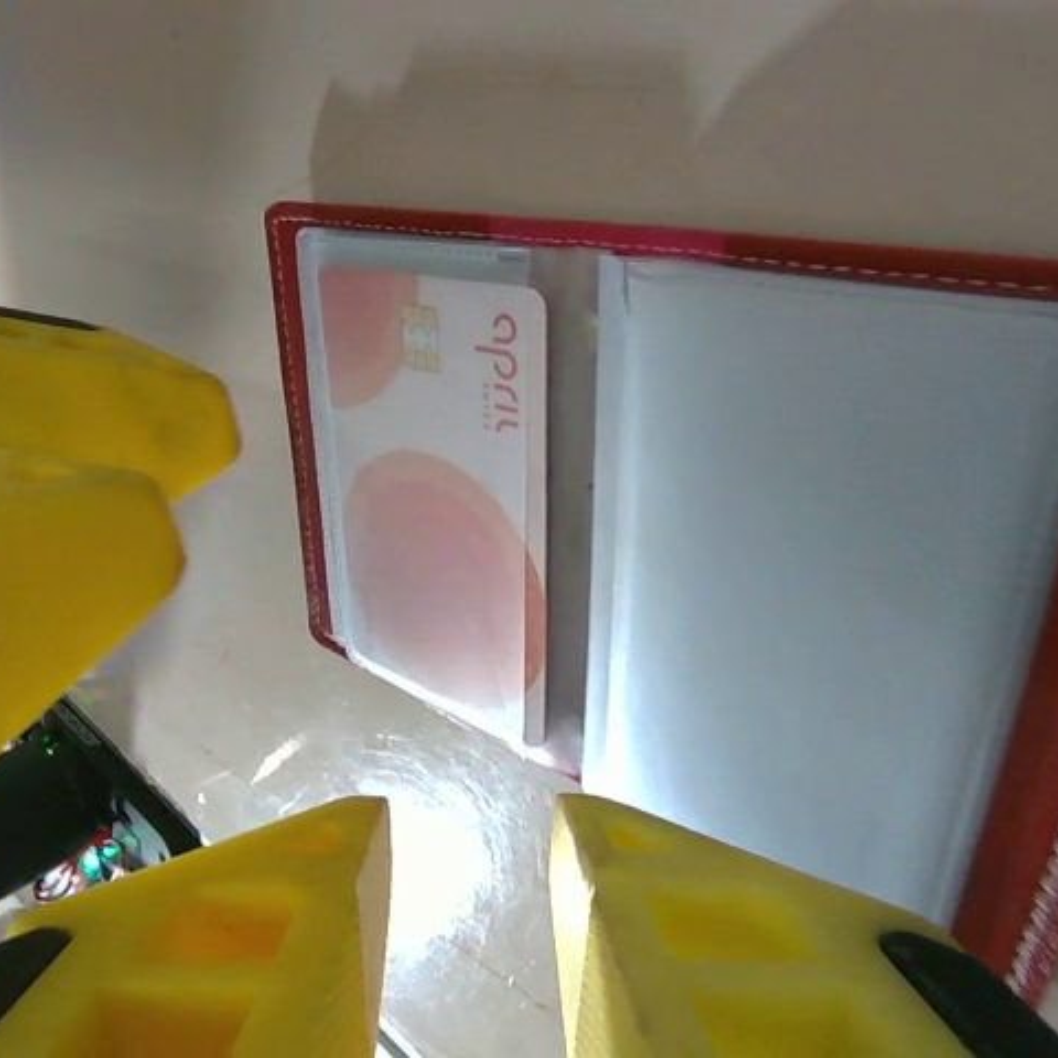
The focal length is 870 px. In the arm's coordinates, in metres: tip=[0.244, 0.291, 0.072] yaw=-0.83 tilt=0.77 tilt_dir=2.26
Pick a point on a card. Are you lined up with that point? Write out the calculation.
Card: at (433, 519)
Where the gripper would land, going straight down: (705, 661)
Error right in the picture ~ -0.060 m
Error up in the picture ~ 0.003 m
Picture right, in the arm's axes = (cos(yaw), sin(yaw)) = (cos(-0.83), sin(-0.83)) = (0.675, -0.738)
Picture up, in the arm's axes = (-sin(yaw), cos(yaw)) = (0.738, 0.675)
Move = error right * picture right + error up * picture up = -0.060 * (0.675, -0.738) + 0.003 * (0.738, 0.675) = (-0.038, 0.046) m
New position = tip + move = (0.244, 0.291) + (-0.038, 0.046) = (0.206, 0.337) m
Length of the move = sqrt((-0.038)**2 + 0.046**2) = 0.060 m
Lined up (within 0.02 m)? 0.060 >= 0.02, so no
